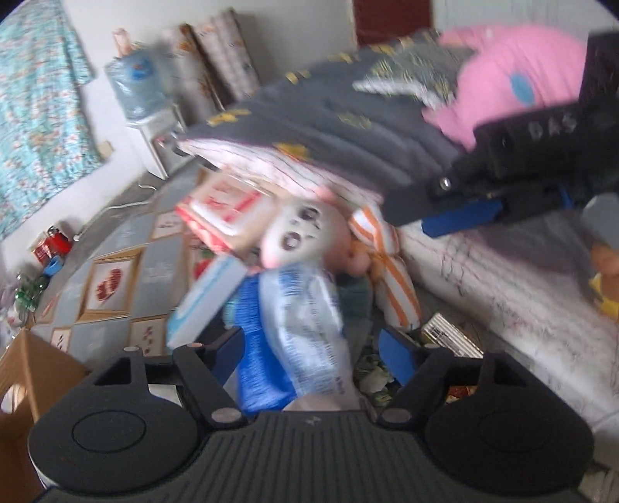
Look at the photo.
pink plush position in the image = <515, 81>
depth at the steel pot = No steel pot visible
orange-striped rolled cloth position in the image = <387, 263>
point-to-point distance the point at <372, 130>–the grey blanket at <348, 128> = 3.8cm
